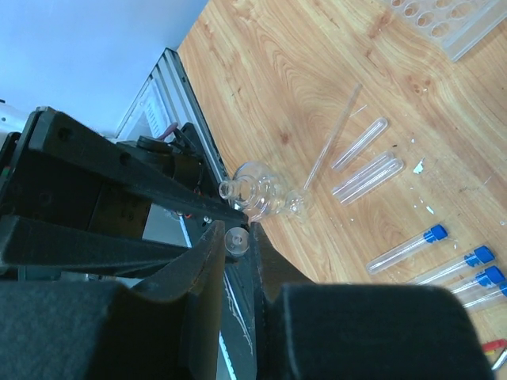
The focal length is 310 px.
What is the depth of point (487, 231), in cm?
25.9
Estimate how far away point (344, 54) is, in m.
0.367
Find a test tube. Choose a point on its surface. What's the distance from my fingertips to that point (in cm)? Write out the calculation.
Where the fingertips would meet: at (237, 228), depth ≈ 14.9 cm
Test tube: at (437, 233), depth ≈ 27.6 cm
Forward = object depth - fingertip depth = 27.6 - 14.9 = 12.7 cm
Right of the fingertips ≈ 17.5 cm
Down from the fingertips ≈ 2.1 cm
Total distance = √(forward² + right² + down²) = √(12.7² + 17.5² + 2.1²) = 21.7 cm
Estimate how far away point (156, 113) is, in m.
0.659
